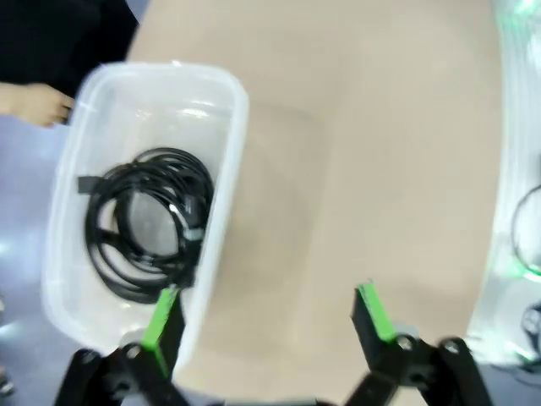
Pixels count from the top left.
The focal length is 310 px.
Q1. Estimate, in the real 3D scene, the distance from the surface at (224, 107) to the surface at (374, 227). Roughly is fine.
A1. 24 centimeters

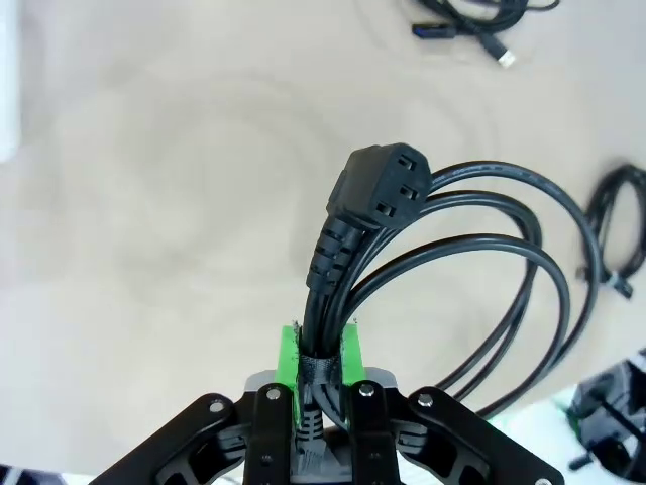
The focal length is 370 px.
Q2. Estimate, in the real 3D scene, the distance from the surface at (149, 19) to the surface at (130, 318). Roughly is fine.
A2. 24 centimeters

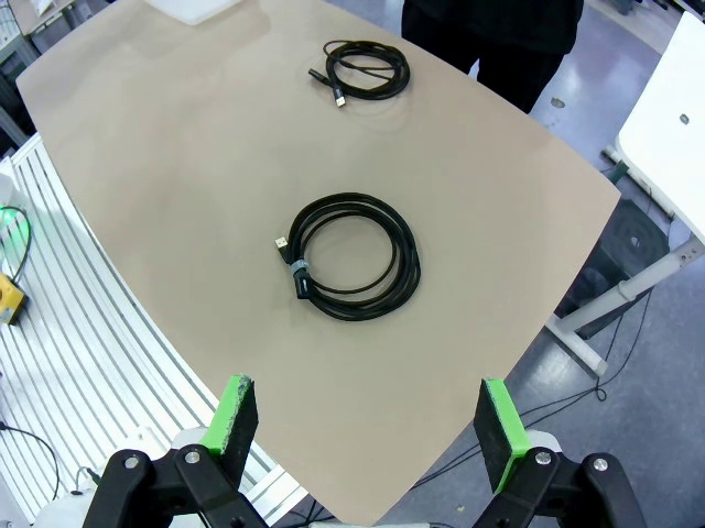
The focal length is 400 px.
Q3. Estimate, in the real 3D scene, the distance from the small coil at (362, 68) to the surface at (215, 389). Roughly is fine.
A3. 52 centimeters

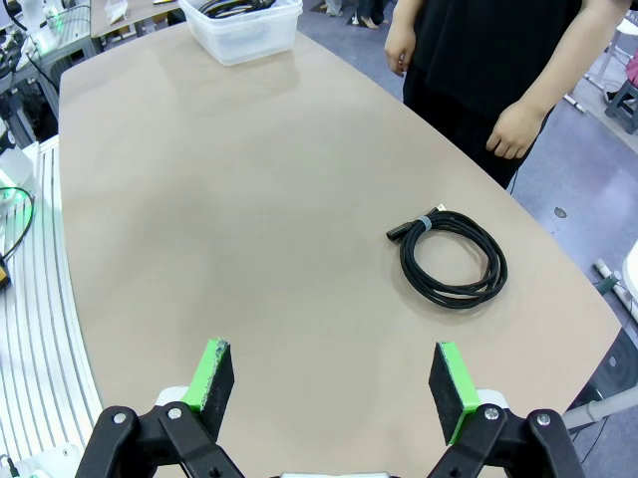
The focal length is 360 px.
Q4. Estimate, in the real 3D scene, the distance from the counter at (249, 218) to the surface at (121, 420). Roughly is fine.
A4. 38 centimeters

